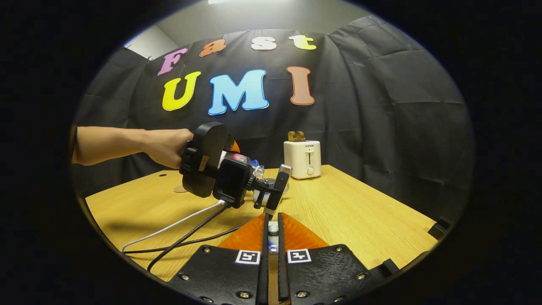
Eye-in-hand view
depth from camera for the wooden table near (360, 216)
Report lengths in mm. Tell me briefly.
The wooden table near (360, 216) is at a depth of 214mm.

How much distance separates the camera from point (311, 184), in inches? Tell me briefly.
In camera coordinates, point (311, 184) has a depth of 18.3in.

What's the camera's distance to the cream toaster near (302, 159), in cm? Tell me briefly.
In camera coordinates, the cream toaster near (302, 159) has a depth of 51.9cm.

